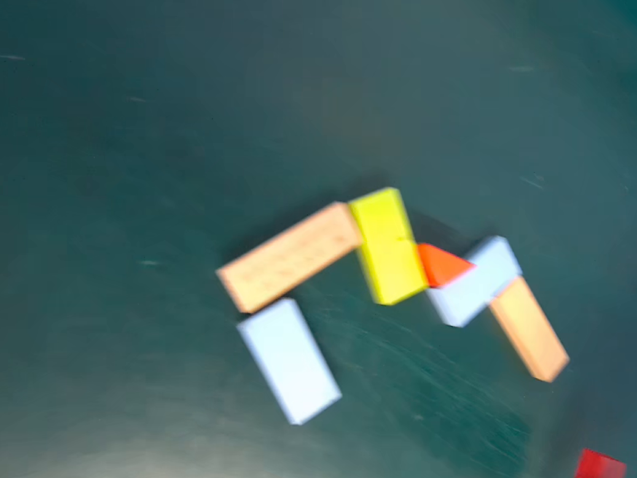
| depth to the spot at pixel 357,103 (cm) | 25 |
| sensor-to-spot at pixel 196,115 distance (cm) | 23 |
| the spot at pixel 377,10 distance from viewpoint (cm) | 26 |
| the spot at pixel 436,11 observed depth (cm) | 27 |
| measured distance the spot at pixel 67,370 to the spot at pixel 436,11 (cm) | 28 |
